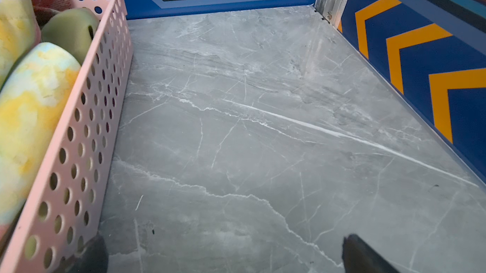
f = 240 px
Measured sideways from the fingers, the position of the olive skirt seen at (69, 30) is 5.0 in to the left.
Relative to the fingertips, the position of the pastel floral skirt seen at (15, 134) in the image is higher.
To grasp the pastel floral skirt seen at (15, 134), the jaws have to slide left.
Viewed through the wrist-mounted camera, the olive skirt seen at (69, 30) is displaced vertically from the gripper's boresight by 2.2 in up.
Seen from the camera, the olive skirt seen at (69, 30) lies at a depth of 7.9 in.
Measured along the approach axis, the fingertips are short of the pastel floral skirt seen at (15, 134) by 2.0 in.
